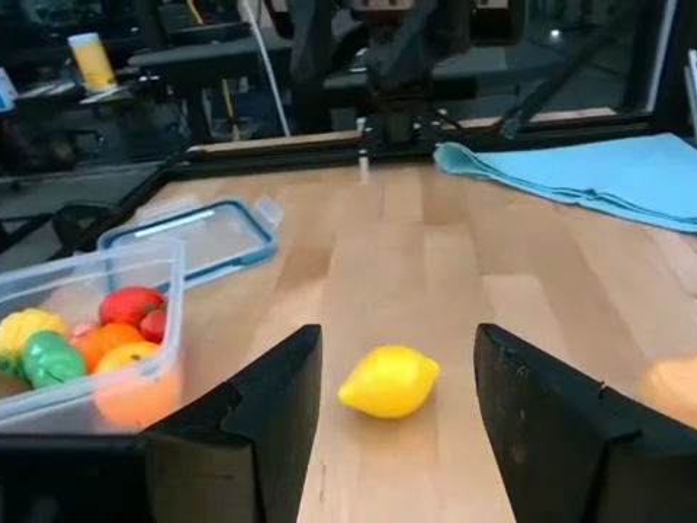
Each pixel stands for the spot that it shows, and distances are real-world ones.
| the spot at column 675, row 114 → the spot at column 276, row 435 length | 72.4 cm |
| nearer item, the spot at column 675, row 114 vs the spot at column 276, row 435 | The spot at column 276, row 435 |
| the spot at column 681, row 327 depth (from camera) | 32.5 cm |
| farther from lens, the spot at column 683, row 318 or the spot at column 35, row 244 | The spot at column 35, row 244 |
| straight-line distance the spot at column 683, row 318 to the spot at column 35, row 244 | 302.1 cm |
| dist the spot at column 659, row 429 to the spot at column 391, row 286 | 35.6 cm |
